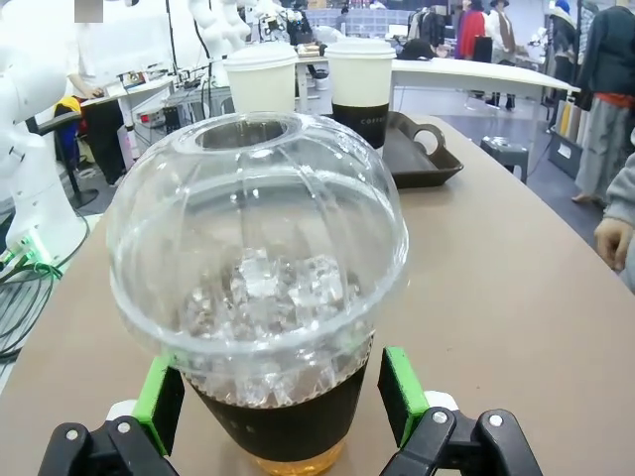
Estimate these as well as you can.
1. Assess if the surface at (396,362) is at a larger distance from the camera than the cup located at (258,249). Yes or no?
yes
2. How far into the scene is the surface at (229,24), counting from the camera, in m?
Roughly 2.091 metres.
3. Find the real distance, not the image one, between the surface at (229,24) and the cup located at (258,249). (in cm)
I'd say 259.5 centimetres.
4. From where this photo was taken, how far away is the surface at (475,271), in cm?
Approximately 30.9 centimetres.
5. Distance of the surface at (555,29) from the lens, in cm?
It's roughly 286.8 centimetres from the lens.
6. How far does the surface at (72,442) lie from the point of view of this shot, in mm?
Estimated at 68 millimetres.
